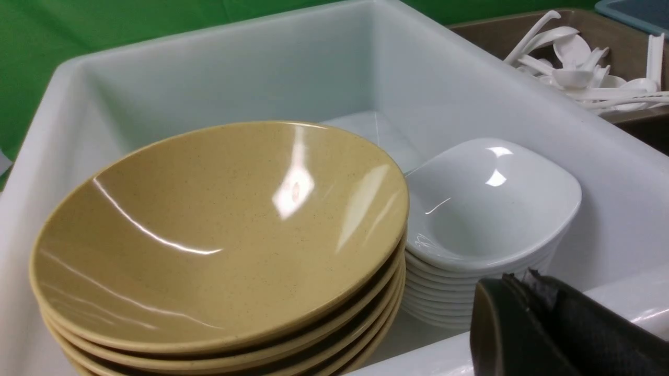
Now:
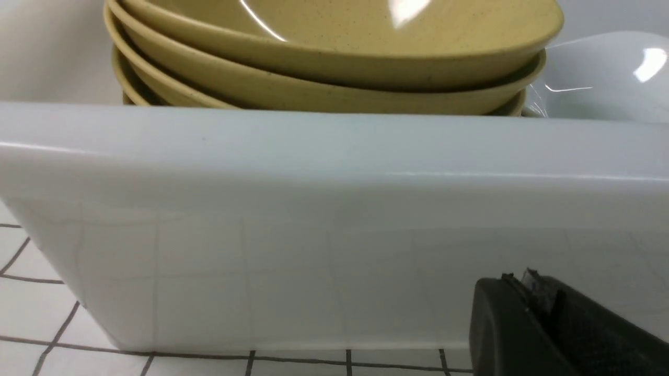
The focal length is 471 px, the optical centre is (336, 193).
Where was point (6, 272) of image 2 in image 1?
out of view
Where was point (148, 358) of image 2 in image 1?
out of view
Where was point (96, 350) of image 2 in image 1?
out of view
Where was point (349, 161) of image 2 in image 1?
out of view
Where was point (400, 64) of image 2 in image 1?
[289, 322]
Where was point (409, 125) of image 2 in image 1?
out of view
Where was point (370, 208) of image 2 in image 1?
out of view
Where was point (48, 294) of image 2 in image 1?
out of view
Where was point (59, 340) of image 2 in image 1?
out of view
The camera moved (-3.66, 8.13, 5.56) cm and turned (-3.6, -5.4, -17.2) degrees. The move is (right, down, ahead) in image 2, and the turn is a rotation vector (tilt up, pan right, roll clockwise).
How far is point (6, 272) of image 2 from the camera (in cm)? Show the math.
In image 1: out of view, so can't triangulate
Depth by eye: about 25.2 cm
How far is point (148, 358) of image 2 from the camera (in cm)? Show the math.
In image 1: out of view, so can't triangulate
Depth by eye: about 22.1 cm
